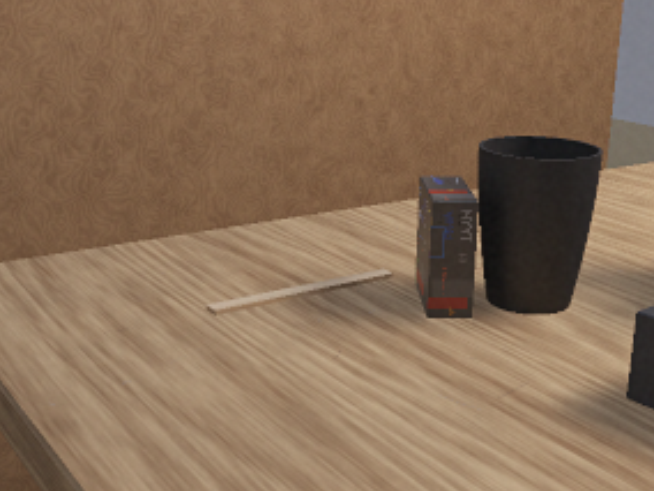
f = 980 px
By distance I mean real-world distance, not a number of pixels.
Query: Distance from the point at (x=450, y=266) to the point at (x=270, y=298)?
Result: About 0.11 metres.
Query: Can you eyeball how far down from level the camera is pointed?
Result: About 17 degrees.
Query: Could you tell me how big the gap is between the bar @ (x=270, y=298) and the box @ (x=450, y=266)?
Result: About 0.02 metres.
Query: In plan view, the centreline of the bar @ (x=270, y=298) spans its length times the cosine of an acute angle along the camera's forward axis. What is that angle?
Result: About 57 degrees.
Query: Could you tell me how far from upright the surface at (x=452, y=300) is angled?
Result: About 0 degrees.
